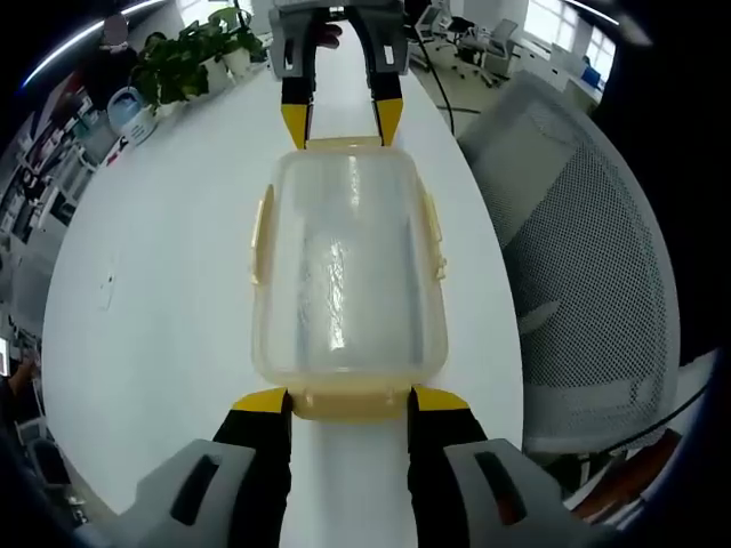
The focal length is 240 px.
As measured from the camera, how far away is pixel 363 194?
18.2 cm

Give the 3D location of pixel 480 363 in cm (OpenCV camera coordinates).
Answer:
(11.3, 8.3, 19.8)

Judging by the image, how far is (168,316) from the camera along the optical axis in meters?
0.227

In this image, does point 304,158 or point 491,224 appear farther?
point 491,224

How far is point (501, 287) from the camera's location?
22.5 cm

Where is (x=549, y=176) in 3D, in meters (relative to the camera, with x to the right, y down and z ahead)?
(0.220, -0.115, 0.198)

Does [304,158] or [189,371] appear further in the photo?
[189,371]

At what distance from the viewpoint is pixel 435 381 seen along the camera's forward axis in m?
0.195

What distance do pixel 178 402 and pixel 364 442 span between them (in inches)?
8.31

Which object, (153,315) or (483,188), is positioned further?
(483,188)

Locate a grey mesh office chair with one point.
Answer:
(571,263)

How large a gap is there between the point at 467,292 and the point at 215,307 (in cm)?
26.7

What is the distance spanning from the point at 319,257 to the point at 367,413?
110 mm

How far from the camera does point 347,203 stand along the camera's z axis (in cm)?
18.1

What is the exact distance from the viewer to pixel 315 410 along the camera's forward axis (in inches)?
4.11

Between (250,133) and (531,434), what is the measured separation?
0.603 metres

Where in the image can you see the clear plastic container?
(343,274)

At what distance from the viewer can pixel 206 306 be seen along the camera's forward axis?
0.757 ft

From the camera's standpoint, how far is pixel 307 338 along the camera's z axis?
15.4cm

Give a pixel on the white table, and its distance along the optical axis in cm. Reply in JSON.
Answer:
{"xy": [160, 263], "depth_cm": 25.7}
